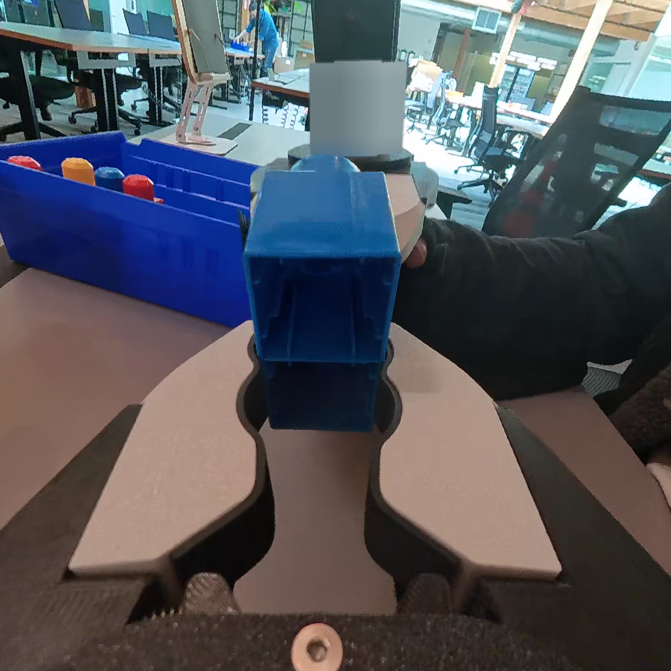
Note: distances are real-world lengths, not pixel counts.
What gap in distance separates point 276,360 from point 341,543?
0.569 ft

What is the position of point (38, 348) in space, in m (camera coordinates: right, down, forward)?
(-0.232, 0.012, 0.324)

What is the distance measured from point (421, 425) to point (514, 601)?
0.118ft

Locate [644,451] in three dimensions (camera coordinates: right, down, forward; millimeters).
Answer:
(269, 104, 373)

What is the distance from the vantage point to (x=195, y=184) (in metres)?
0.546

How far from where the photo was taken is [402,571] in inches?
2.77

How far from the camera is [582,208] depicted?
1.061m

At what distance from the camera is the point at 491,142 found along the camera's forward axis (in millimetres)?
4278

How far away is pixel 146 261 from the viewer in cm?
37.9

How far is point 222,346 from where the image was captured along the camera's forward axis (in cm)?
11.1

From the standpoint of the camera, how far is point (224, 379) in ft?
0.325

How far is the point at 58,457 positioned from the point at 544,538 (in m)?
0.271

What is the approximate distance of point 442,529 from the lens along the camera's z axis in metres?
0.066

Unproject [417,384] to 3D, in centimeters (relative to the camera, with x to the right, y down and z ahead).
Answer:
(1.9, 1.2, 10.0)

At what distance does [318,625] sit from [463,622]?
1.8 centimetres

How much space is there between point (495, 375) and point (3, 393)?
37.8 cm

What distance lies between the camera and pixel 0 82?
2.775 meters
